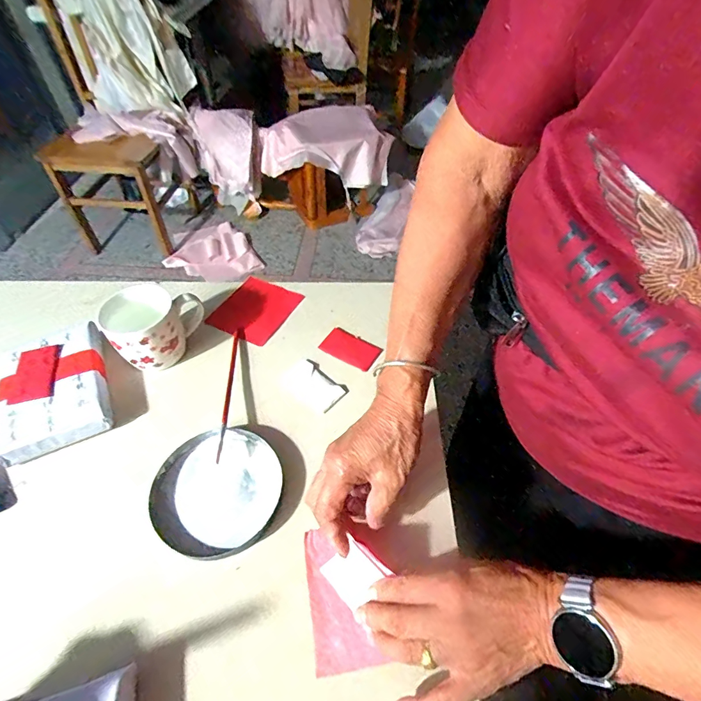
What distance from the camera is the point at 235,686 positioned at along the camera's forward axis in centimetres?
32.9

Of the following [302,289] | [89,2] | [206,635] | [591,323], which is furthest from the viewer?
[89,2]

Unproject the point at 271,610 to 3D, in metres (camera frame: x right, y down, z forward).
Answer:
(-0.070, 0.230, 0.357)

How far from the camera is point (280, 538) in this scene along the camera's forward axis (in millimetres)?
389

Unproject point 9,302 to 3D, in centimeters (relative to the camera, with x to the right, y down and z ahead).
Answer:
(-51.4, -7.2, 60.8)

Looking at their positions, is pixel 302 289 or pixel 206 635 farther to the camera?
pixel 302 289

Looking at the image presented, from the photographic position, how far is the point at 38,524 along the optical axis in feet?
1.331

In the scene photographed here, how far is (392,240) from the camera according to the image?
5.629 ft

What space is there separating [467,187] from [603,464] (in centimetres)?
23.6

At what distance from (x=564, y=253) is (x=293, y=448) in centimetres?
32.1

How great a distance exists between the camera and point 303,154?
1.577 m

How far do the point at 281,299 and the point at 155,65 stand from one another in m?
1.339

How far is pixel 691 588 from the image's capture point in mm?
246

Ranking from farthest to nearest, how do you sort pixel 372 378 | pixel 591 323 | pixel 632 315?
1. pixel 372 378
2. pixel 591 323
3. pixel 632 315

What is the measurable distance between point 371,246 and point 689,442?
1.567 meters

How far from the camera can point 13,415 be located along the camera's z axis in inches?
16.92

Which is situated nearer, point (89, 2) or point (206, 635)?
point (206, 635)

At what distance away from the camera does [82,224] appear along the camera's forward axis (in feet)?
4.989

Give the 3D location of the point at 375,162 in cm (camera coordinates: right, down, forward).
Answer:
(10.1, -77.1, 165.8)

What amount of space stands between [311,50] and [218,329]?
206.1 centimetres

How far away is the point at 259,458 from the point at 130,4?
1.459m

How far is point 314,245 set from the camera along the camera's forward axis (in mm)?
1751
